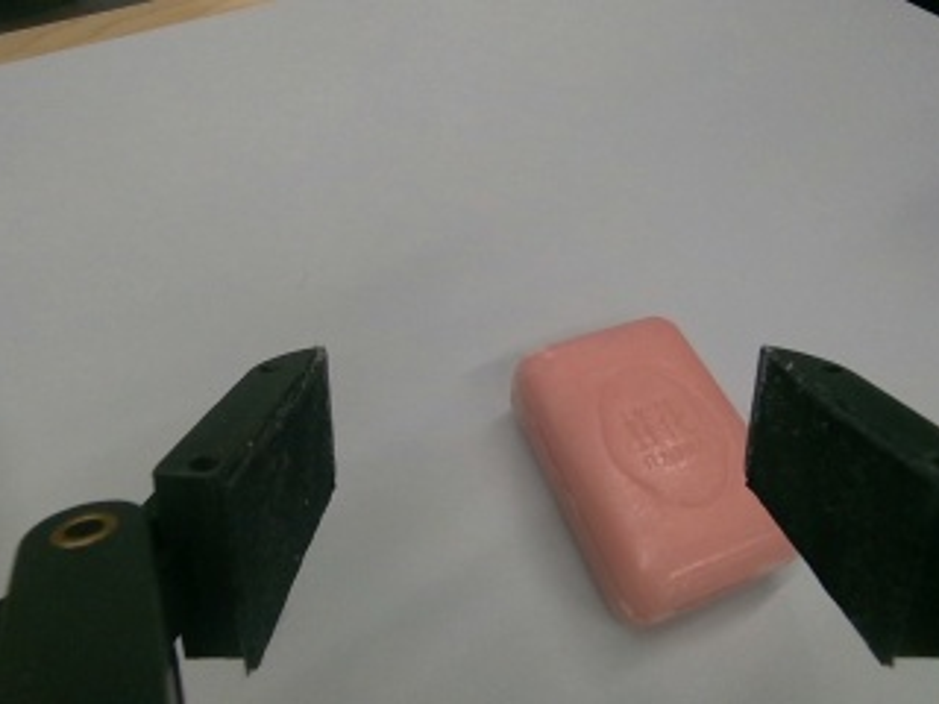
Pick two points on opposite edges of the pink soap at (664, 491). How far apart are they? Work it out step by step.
Physical span ~ 7.5 cm
Opposite edges: (589, 336), (715, 595)
Span in the image = sqrt((715 - 589)**2 + (595 - 336)**2) = 288 px
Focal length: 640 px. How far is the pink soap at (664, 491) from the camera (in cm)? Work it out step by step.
Depth = focal length * physical span / span in the image = 640 * 7.5 / 288 = 16.7 cm
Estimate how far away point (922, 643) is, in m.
0.071
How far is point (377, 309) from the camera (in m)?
0.222
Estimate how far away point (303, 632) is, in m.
0.160
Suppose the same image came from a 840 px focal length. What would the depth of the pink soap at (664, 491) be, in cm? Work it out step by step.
Depth = focal length * physical span / span in the image = 840 * 7.5 / 288 = 21.9 cm
